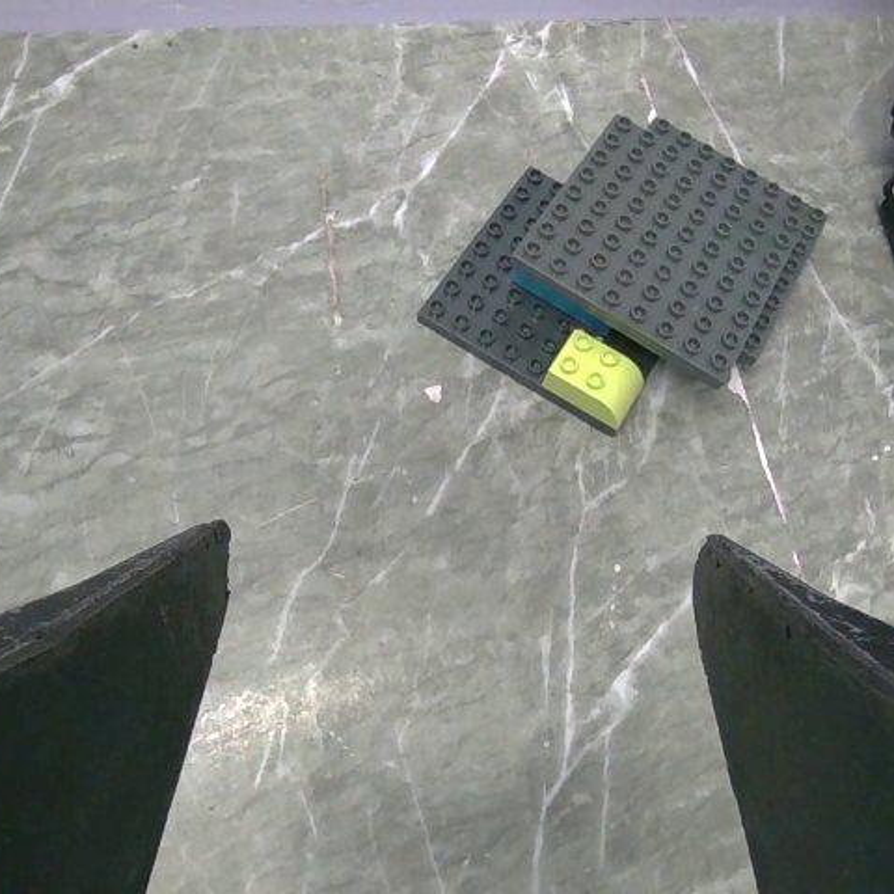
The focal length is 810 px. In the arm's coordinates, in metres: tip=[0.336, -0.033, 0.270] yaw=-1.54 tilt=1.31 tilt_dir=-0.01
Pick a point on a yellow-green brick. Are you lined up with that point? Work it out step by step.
Yellow-green brick: at (595, 377)
Where the gripper would land if it went straight down: (403, 704)
Offset right in the picture ≈ 0.091 m
Offset up in the picture ≈ 0.164 m
Picture right, in the arm's axes = (cos(yaw), sin(yaw)) = (cos(-1.54), sin(-1.54)) = (0.031, -1.000)
Picture up, in the arm's axes = (-sin(yaw), cos(yaw)) = (1.000, 0.031)
Move = offset right · picture right + offset up · picture up = 0.091 · (0.031, -1.000) + 0.164 · (1.000, 0.031) = (0.167, -0.086) m
Target = tip + move = (0.336, -0.033) + (0.167, -0.086) = (0.503, -0.119) m
Distance to move = √(0.167² + (-0.086)²) = 0.188 m
Lined up (within 0.02 m)? 0.188 ≥ 0.02, so no
